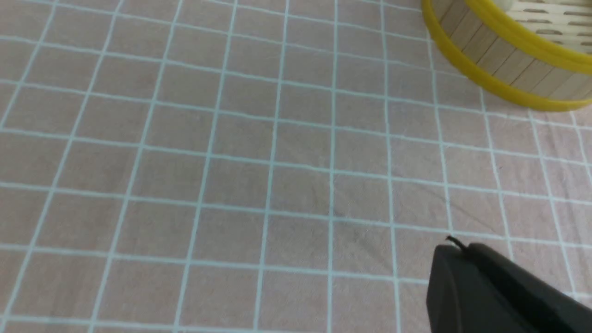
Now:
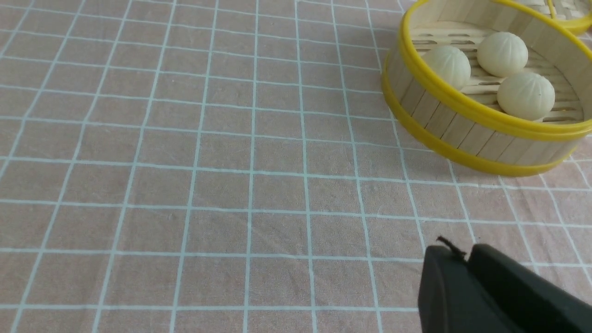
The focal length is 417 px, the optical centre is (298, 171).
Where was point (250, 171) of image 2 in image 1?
[279, 80]
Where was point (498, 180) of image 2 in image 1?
[528, 113]
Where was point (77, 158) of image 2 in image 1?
[107, 50]
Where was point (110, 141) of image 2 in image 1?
[140, 36]
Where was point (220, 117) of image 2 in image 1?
[251, 21]
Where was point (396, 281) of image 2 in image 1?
[413, 200]
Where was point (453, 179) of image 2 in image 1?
[482, 108]
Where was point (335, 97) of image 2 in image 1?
[371, 10]
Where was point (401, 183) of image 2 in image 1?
[429, 107]
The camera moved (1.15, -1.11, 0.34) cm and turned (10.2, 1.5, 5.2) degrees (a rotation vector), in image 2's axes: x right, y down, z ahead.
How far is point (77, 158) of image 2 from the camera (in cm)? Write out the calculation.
In image 1: (107, 50)
Lens distortion: small
Without the rotation = (107, 50) rotated by (-10.2, -1.5, -5.2) degrees = (93, 144)
Shift in x = 93 − 77 = 16 px
Pixels from centre = 93 − 298 = -205 px
Depth = (focal length × move right − pixels from centre × move ahead) / shift = (417 × 1.15 − (-205) × 0.34) / 16 = (479.55 − (-69.7)) / 16 = 549.25 / 16 = 34.3 cm
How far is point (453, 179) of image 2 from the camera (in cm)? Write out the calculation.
In image 1: (482, 108)
Lens distortion: small
Without the rotation = (482, 108) rotated by (-10.2, -1.5, -5.2) degrees = (464, 167)
Shift in y = 167 − 179 = -12 px
Pixels from centre = 167 − 171 = -4 px
Depth = (focal length × move down − pixels from centre × move ahead) / shift = (417 × (-1.11) − (-4) × 0.34) / (-12) = (-462.87 − (-1.36)) / (-12) = -461.51 / (-12) = 38.5 cm
